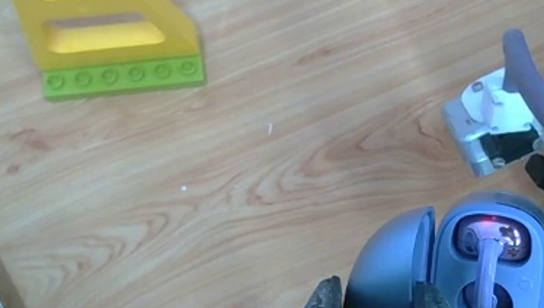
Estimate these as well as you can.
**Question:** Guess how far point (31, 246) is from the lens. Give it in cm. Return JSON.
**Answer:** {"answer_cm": 39.7}

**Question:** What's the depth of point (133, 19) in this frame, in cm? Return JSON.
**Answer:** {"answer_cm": 42.7}

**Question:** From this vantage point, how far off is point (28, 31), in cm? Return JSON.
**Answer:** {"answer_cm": 37.7}

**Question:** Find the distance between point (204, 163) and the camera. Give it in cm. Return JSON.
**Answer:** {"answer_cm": 40.4}

